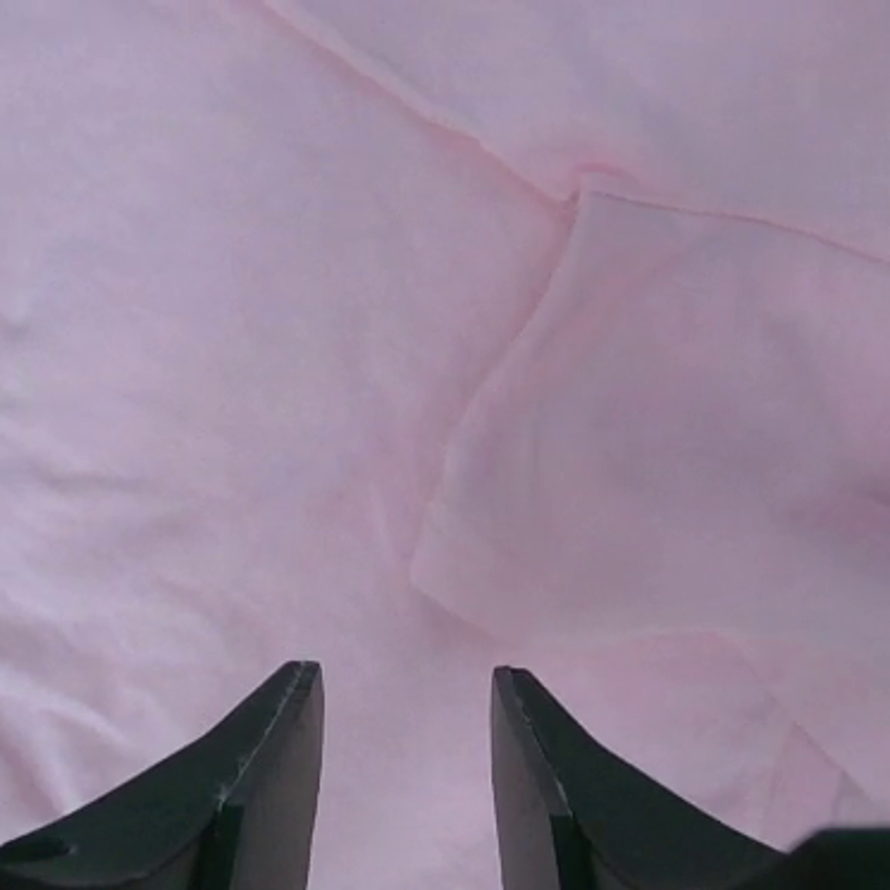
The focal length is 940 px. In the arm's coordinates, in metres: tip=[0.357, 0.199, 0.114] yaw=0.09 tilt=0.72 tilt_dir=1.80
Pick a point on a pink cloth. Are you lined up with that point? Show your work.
Pink cloth: pixel (697, 359)
Spot straight below the gripper: (453, 579)
Error right in the image ~ 0.059 m
Error up in the image ~ 0.056 m
Image right, in the arm's axes = (cos(yaw), sin(yaw)) = (cos(0.09), sin(0.09)) = (0.996, 0.090)
Image up, in the arm's axes = (-sin(yaw), cos(yaw)) = (-0.090, 0.996)
Move = error right * image right + error up * image up = 0.059 * (0.996, 0.090) + 0.056 * (-0.090, 0.996) = (0.054, 0.061) m
Goal = tip + move = (0.357, 0.199) + (0.054, 0.061) = (0.411, 0.260) m
Length of the move = sqrt(0.054**2 + 0.061**2) = 0.081 m
Lined up (within 0.02 m)? 0.081 >= 0.02, so no
